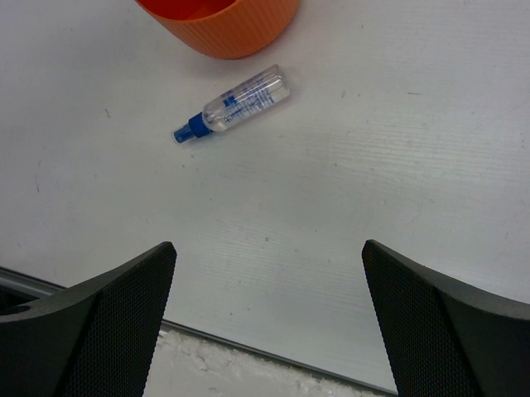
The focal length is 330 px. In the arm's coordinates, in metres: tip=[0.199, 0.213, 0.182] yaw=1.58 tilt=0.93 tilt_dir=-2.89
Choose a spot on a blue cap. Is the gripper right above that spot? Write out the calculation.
Blue cap: at (195, 128)
Where the gripper would land: (326, 225)
Gap right in the picture ≈ -0.127 m
Gap up in the picture ≈ 0.097 m
Picture right, in the arm's axes = (cos(yaw), sin(yaw)) = (cos(1.58), sin(1.58)) = (-0.009, 1.000)
Picture up, in the arm's axes = (-sin(yaw), cos(yaw)) = (-1.000, -0.009)
Move = gap right · picture right + gap up · picture up = -0.127 · (-0.009, 1.000) + 0.097 · (-1.000, -0.009) = (-0.096, -0.128) m
New position = tip + move = (0.199, 0.213) + (-0.096, -0.128) = (0.103, 0.085) m
Distance to move = √((-0.096)² + (-0.128)²) = 0.160 m
Lined up (within 0.02 m)? 0.160 ≥ 0.02, so no
